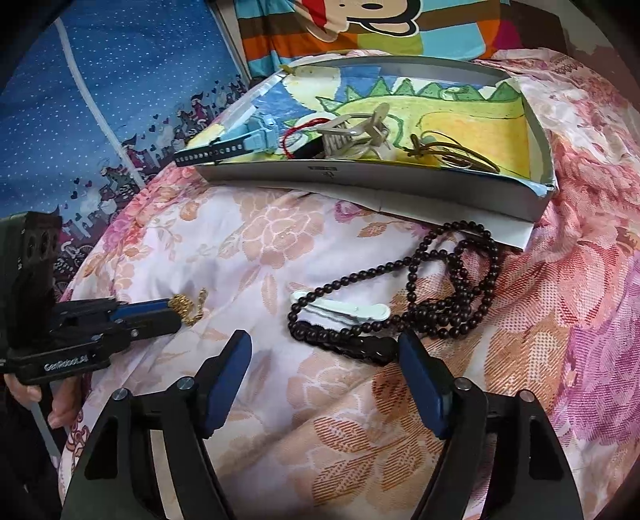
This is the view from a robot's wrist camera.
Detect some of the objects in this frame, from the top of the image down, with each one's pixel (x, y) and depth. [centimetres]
- blue wristwatch: [259, 133], 20.5 cm
- white hair clip: [340, 141], 16.6 cm
- cardboard box lid: [509, 207], 12.3 cm
- white hair clip: [338, 311], 13.6 cm
- black bead necklace: [454, 316], 11.6 cm

